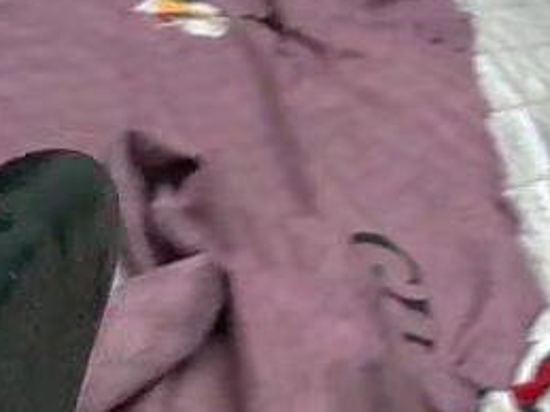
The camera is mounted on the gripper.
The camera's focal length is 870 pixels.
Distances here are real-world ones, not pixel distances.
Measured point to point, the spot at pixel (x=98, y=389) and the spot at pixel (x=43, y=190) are 17.4 cm apart.
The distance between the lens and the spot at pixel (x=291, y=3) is 73.9 cm.
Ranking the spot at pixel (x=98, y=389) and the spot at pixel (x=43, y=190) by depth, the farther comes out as the spot at pixel (x=98, y=389).
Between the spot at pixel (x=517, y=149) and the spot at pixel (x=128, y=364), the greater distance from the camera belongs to the spot at pixel (x=517, y=149).
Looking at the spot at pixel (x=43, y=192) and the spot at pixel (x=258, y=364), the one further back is the spot at pixel (x=258, y=364).
